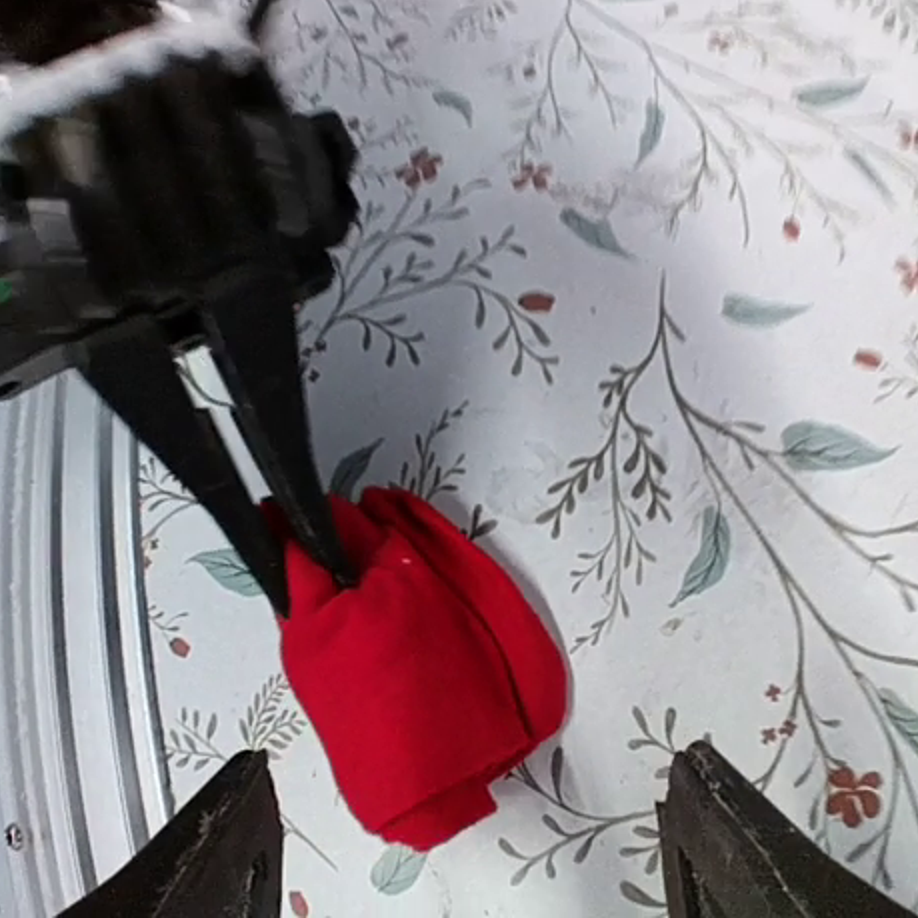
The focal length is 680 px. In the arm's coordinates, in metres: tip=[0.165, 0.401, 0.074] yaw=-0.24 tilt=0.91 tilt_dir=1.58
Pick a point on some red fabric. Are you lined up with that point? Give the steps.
Red fabric: at (427, 673)
Going straight down, the gripper lands at: (557, 758)
Offset right in the image ≈ -0.021 m
Offset up in the image ≈ 0.021 m
Image right, in the arm's axes = (cos(yaw), sin(yaw)) = (cos(-0.24), sin(-0.24)) = (0.971, -0.238)
Image up, in the arm's axes = (-sin(yaw), cos(yaw)) = (0.238, 0.971)
Move = offset right · image right + offset up · image up = -0.021 · (0.971, -0.238) + 0.021 · (0.238, 0.971) = (-0.015, 0.025) m
Target = tip + move = (0.165, 0.401) + (-0.015, 0.025) = (0.150, 0.426) m
Length of the move = √((-0.015)² + 0.025²) = 0.029 m
Lined up (within 0.02 m)? 0.029 ≥ 0.02, so no
